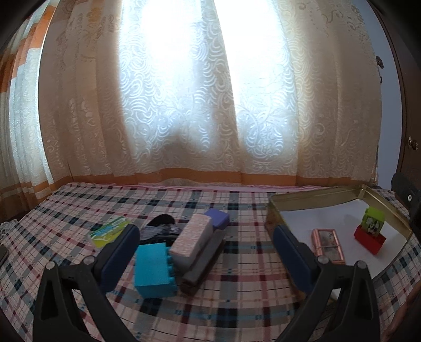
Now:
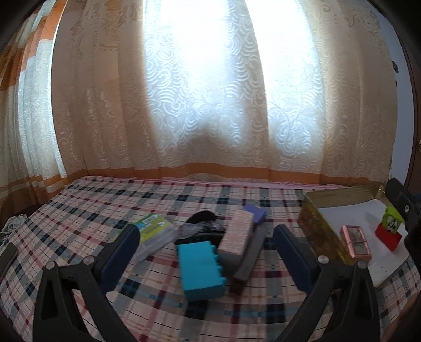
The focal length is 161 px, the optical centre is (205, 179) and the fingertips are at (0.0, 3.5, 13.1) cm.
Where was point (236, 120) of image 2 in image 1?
[204, 125]
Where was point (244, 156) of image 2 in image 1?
[213, 161]
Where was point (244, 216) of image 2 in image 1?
[201, 220]
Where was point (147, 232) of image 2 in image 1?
[113, 233]
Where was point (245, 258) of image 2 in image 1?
[198, 261]
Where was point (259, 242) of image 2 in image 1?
[216, 245]
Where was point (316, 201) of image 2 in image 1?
[283, 204]
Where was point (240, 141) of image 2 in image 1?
[208, 146]
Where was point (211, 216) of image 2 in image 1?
[170, 219]
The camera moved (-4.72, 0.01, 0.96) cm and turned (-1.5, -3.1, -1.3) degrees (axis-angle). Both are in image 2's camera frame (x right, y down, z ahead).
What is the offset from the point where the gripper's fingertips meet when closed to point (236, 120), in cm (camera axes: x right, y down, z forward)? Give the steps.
In image 1: (204, 125)
Lens distortion: too large to triangulate
Estimated depth ≈ 32.2 cm
Right of the camera ≈ 6.5 cm
Down from the camera ≈ -12.6 cm
From the fingertips = (right, down, depth) - fingertips = (6.5, -12.6, 32.2) - (0.0, 3.5, 13.1) = (6.5, -16.1, 19.1) cm
Would the fingertips close on that exact spot? no
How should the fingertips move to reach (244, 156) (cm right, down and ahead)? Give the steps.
In image 1: (213, 161)
Lens distortion: small
With the camera's turn undone = (213, 161) rotated by (1.5, 3.1, 1.3) degrees = (222, 157)
Shift in x = 222 - 244 = -22 px
Pixels from centre = 222 - 205 = 17 px
Depth = (focal length × move right - pixels from centre × move ahead) / shift = (161 × (-4.72) - 17 × 0.96) / (-22) = (-759.92 - 16.32) / (-22) = -776.24 / (-22) = 35.3 cm
Right of the camera ≈ 8.6 cm
Down from the camera ≈ -5.3 cm
From the fingertips = (right, down, depth) - fingertips = (8.6, -5.3, 35.3) - (0.0, 3.5, 13.1) = (8.6, -8.8, 22.2) cm
Would the fingertips close on that exact spot? no
